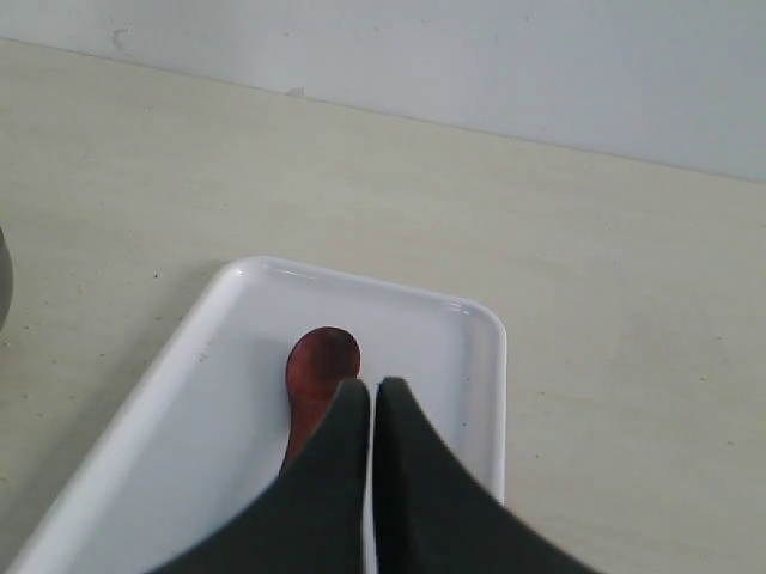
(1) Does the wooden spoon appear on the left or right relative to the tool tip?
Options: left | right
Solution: left
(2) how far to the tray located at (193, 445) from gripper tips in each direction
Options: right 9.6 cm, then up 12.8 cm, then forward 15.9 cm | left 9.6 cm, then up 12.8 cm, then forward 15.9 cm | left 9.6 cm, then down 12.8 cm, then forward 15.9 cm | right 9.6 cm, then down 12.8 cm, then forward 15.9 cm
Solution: left 9.6 cm, then down 12.8 cm, then forward 15.9 cm
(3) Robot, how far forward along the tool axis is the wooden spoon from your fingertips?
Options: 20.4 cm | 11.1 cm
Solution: 20.4 cm
